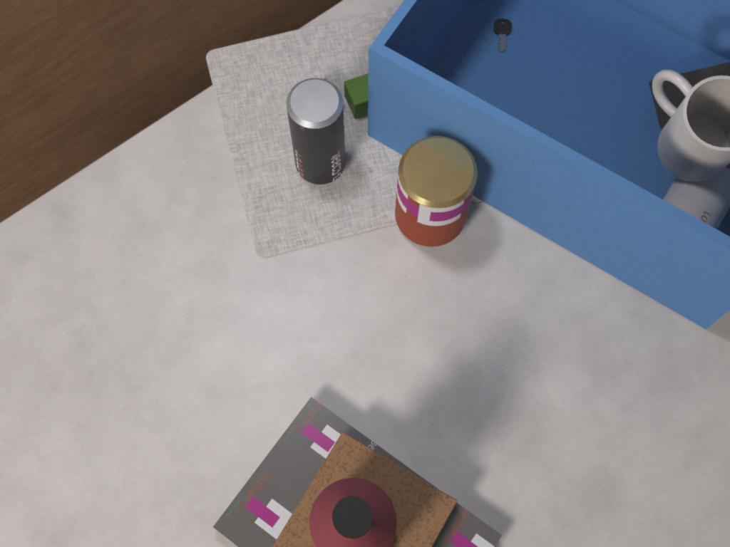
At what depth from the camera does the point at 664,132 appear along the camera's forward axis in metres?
0.927

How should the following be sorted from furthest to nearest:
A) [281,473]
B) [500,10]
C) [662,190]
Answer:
1. [500,10]
2. [662,190]
3. [281,473]

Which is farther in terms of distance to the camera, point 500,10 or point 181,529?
point 500,10

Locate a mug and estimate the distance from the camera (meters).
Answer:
(702, 120), 0.953 meters

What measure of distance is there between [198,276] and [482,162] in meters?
0.308

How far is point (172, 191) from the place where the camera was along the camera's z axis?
3.317 feet

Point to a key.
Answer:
(502,32)

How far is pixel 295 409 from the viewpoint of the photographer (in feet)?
3.069

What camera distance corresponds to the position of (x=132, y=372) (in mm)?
947

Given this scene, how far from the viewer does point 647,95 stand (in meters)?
1.044

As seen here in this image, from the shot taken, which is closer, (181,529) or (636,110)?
(181,529)

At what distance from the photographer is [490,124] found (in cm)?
86.2

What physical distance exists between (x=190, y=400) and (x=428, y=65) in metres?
0.442

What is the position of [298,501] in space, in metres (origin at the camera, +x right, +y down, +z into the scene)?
(-0.061, 0.210, 0.888)

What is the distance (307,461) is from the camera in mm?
900

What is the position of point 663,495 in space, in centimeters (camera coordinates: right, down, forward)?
(28.2, 21.0, 90.9)

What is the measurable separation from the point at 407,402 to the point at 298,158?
0.873 ft

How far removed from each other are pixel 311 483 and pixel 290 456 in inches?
1.67

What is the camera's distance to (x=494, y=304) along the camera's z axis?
3.186 feet
